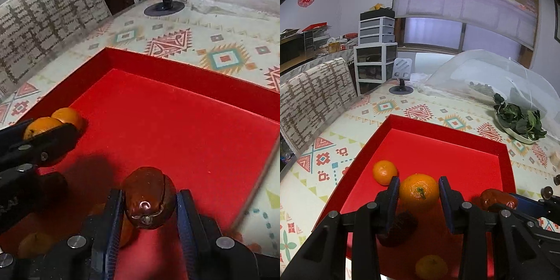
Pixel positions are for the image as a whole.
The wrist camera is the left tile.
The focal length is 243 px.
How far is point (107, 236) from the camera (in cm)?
8.1
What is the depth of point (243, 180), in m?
0.175
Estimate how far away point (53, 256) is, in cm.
6.8
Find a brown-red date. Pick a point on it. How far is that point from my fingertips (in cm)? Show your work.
Where the fingertips would meet: pixel (149, 199), depth ≈ 12.9 cm
Brown-red date: pixel (148, 197), depth ≈ 10.9 cm
Forward = object depth - fingertip depth = 10.9 - 12.9 = -2.0 cm
Right of the fingertips ≈ 0.0 cm
Down from the fingertips ≈ -0.7 cm
Distance = √(forward² + right² + down²) = √((-2.0)² + 0.0² + (-0.7)²) = 2.1 cm
